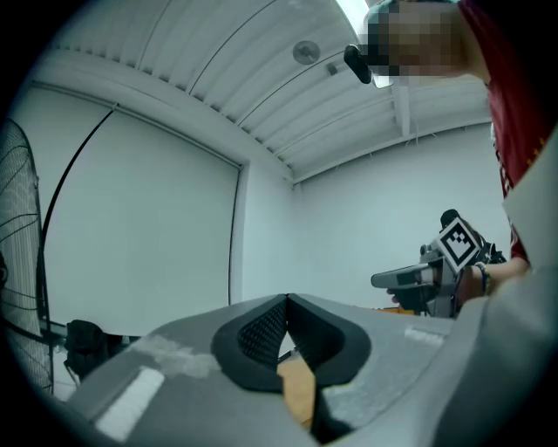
The distance from the camera to point (334, 251) exceeds that to point (244, 227) by 0.4 m.
The distance from the camera to point (323, 175) exceeds that to point (186, 198) by 1.0 m.
The distance from the camera to point (290, 151) exceeds that to point (187, 140) by 0.7 m.
The z-distance from the camera to point (207, 278) is 1.1 m.
